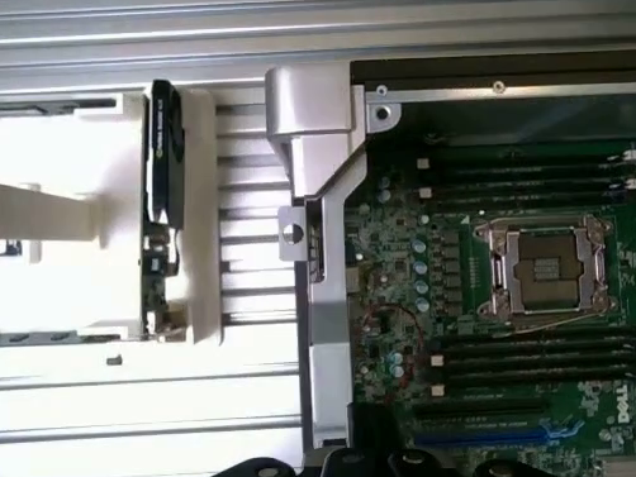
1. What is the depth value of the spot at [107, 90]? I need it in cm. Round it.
~39 cm.
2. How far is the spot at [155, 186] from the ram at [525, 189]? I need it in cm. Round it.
~25 cm.
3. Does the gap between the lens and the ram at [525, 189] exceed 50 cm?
No.
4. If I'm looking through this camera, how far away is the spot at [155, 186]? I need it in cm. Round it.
~30 cm.
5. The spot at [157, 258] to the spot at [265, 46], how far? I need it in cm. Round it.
~19 cm.
